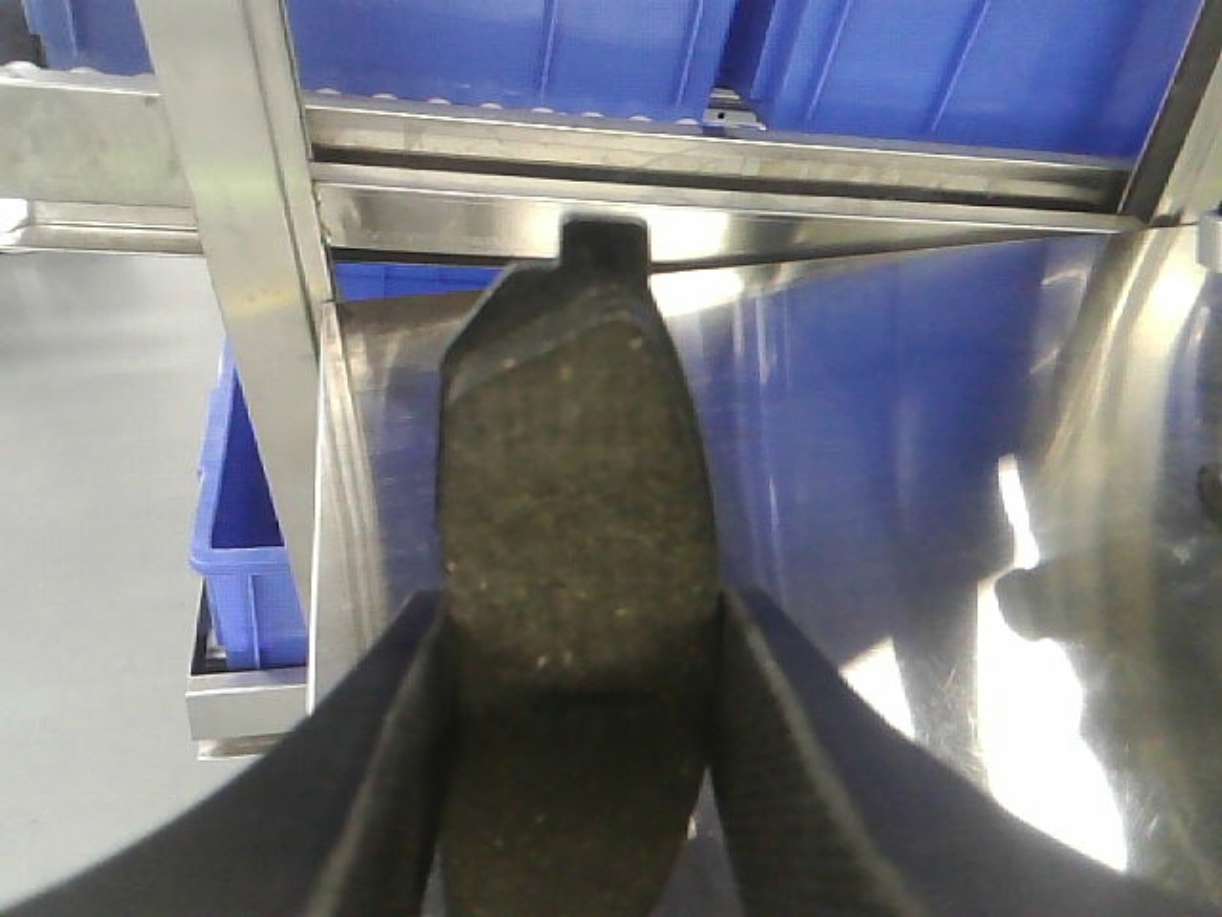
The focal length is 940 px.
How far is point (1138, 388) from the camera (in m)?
0.519
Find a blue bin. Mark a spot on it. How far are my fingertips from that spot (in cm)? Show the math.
Where the fingertips would meet: at (589, 652), depth ≈ 12.0 cm
Blue bin: at (1020, 75), depth ≈ 67.9 cm
Ahead = object depth - fingertip depth = 67.9 - 12.0 = 55.9 cm
Right of the fingertips ≈ 30.9 cm
Down from the fingertips ≈ -27.4 cm
Total distance = √(ahead² + right² + down²) = √(55.9² + 30.9² + (-27.4)²) = 69.5 cm
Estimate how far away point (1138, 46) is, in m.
0.673
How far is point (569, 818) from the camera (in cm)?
11.7
